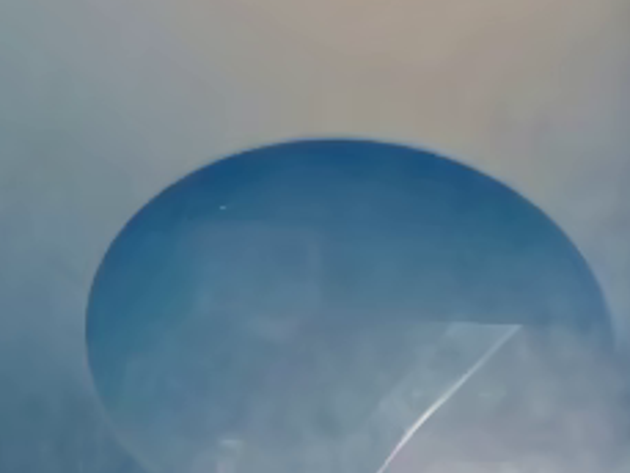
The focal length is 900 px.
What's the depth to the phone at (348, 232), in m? 0.071 m, roughly.
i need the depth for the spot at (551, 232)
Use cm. Approximately 6.9 cm.
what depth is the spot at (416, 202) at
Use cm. I'd say 6.9 cm.
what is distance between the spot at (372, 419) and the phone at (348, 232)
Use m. My estimate is 0.019 m.
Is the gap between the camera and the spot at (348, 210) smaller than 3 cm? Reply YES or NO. NO
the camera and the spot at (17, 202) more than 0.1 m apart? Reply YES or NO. NO
